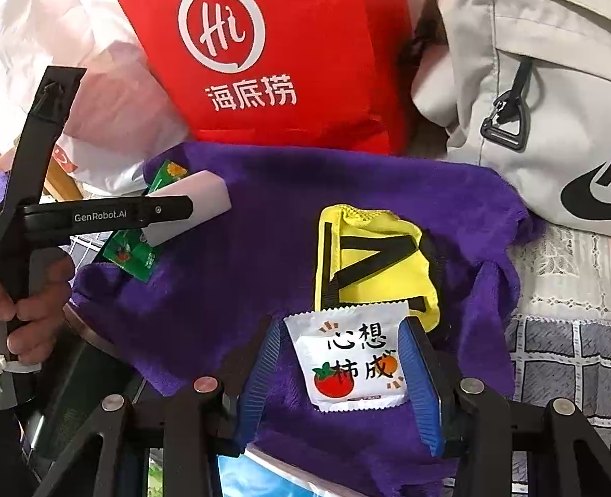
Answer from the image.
Nearer to camera: the point at column 557, row 389, or the point at column 577, row 186? Tell me briefly.

The point at column 557, row 389 is nearer.

Quick one: depth of the point at column 313, row 392? [cm] Round it. Tell me briefly.

Approximately 17cm.

How far does the point at column 315, row 0 lie from the point of view of this shot? [cm] Round it. Tell me briefly.

Approximately 16cm.

distance from camera to the point at column 570, row 47? [cm] Round it. Tell me briefly.

Around 11cm.

ok so the point at column 599, row 186 and the point at column 149, row 279, which one is further away from the camera in this shot
Tell me briefly.

Looks like the point at column 149, row 279.

Now find how far the point at column 557, row 389 is from the point at column 313, row 392. [cm] Round it. Tell me briefly.

They're about 14cm apart.

